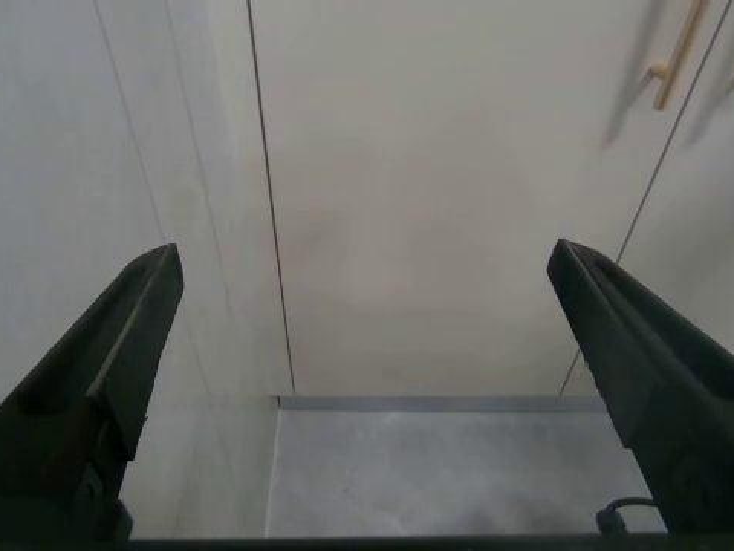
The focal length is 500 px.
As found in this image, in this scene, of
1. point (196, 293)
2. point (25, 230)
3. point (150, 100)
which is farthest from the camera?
point (196, 293)

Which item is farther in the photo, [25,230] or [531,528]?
[531,528]

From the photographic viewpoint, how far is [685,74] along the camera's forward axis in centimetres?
45.5

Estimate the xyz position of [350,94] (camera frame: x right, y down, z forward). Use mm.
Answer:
(-15, -157, 433)

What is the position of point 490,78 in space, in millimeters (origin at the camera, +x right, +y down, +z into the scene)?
(105, -169, 437)

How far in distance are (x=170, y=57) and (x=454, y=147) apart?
10.73 inches

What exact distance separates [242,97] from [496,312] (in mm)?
391

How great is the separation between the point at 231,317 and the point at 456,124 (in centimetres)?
27.6

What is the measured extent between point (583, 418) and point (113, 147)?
0.82 m

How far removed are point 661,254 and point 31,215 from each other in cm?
61.4

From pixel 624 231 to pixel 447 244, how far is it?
0.637 ft

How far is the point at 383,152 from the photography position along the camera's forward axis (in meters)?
0.47

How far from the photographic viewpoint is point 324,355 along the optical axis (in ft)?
2.15

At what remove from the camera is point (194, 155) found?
343mm

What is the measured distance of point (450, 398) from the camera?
814 mm

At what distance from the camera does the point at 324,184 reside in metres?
0.49

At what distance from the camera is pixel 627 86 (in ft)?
1.49

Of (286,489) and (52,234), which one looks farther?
(286,489)

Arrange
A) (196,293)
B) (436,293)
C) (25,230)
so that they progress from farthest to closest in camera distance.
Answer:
(436,293), (196,293), (25,230)

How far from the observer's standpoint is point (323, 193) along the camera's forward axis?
49.5 centimetres

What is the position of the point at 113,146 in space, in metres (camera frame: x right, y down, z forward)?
(-0.120, -0.061, 0.227)

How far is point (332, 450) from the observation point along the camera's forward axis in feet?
2.50

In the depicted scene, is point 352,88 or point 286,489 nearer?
point 352,88
